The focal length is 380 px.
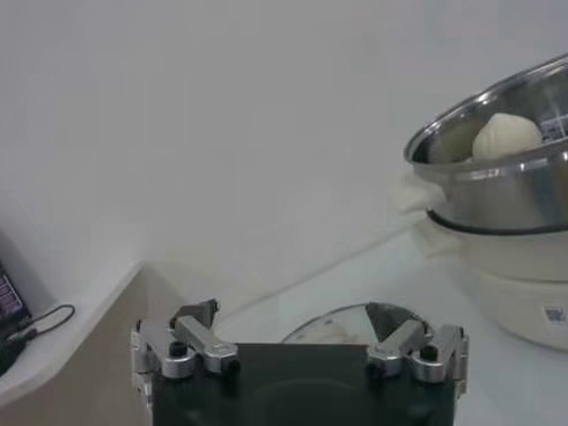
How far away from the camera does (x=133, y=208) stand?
745 mm

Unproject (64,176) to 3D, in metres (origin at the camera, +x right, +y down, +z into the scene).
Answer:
(-0.427, -0.071, 0.727)

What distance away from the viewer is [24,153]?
0.715 m

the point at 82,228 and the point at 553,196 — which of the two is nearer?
the point at 553,196

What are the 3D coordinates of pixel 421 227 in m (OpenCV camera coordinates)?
(0.164, 0.017, 0.457)

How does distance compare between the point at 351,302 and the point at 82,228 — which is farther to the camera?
the point at 82,228

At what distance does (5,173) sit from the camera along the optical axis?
0.725m

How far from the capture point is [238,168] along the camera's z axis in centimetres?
72.3

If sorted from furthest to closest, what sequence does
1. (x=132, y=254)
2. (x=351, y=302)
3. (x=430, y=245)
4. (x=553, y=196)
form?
(x=132, y=254)
(x=351, y=302)
(x=430, y=245)
(x=553, y=196)

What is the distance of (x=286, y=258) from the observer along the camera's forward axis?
30.50 inches

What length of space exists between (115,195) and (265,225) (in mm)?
300

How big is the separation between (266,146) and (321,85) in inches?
5.77

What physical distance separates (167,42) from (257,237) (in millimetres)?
393

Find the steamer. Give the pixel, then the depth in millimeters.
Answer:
(554, 174), 292 millimeters

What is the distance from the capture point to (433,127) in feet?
1.642

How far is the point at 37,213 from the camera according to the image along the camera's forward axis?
0.748 meters

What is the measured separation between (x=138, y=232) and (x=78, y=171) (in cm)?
16.1

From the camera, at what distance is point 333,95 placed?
27.02 inches
